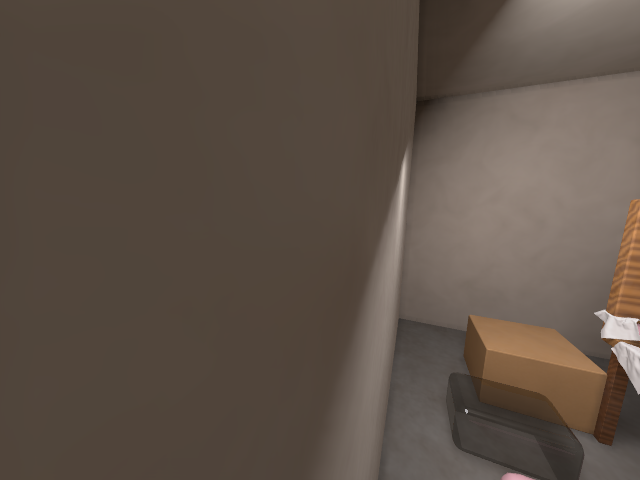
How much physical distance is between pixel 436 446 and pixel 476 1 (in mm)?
2726

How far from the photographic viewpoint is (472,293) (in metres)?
2.663

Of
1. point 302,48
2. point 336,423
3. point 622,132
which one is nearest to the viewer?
point 302,48

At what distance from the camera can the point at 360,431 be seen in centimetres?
44.0

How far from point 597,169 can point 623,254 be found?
136.5cm

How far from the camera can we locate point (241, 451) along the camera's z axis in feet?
0.320

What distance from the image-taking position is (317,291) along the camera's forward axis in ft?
0.546

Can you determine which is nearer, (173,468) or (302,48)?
(173,468)

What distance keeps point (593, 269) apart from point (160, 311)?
352.9cm

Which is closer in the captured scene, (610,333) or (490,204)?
(610,333)

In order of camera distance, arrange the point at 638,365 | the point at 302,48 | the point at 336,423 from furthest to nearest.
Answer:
the point at 638,365
the point at 336,423
the point at 302,48

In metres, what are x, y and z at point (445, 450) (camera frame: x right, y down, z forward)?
(0.772, 1.295, 1.383)

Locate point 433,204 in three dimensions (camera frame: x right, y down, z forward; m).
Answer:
(1.361, -0.426, 2.697)

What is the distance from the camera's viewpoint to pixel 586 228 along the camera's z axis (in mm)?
2218

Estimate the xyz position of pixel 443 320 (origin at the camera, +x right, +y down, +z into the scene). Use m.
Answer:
(1.550, 1.010, 2.822)

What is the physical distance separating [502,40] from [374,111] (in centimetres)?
224.1

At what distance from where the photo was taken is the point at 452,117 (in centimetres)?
251.4

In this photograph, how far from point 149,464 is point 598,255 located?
3519 millimetres

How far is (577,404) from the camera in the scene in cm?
150.8

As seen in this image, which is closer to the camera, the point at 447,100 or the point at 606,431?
the point at 606,431

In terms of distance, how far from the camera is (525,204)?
2.372 meters

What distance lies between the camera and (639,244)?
4.232ft

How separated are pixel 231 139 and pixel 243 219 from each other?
0.029m
